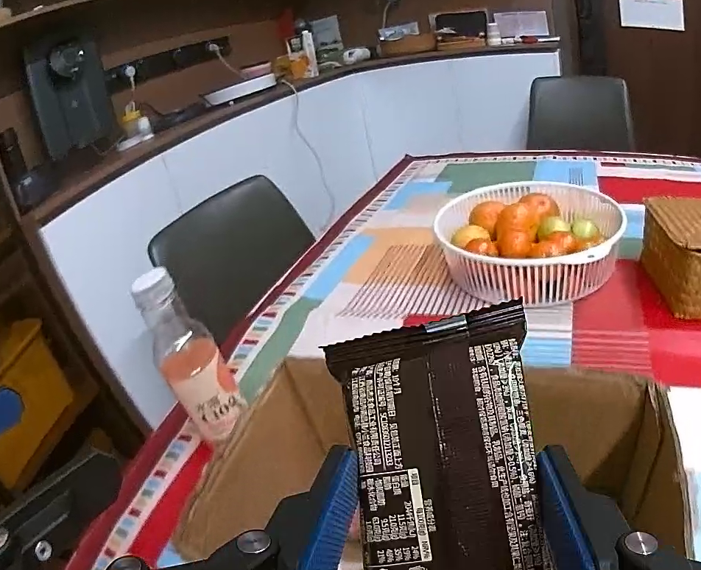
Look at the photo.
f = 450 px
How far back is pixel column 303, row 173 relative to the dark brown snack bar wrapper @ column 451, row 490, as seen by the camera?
154.6 centimetres

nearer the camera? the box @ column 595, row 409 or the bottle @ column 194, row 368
The box

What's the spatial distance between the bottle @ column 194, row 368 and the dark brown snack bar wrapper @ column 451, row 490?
34.5 centimetres

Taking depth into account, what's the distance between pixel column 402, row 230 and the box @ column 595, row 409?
60.0 centimetres

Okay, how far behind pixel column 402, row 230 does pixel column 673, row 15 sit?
71.8 centimetres

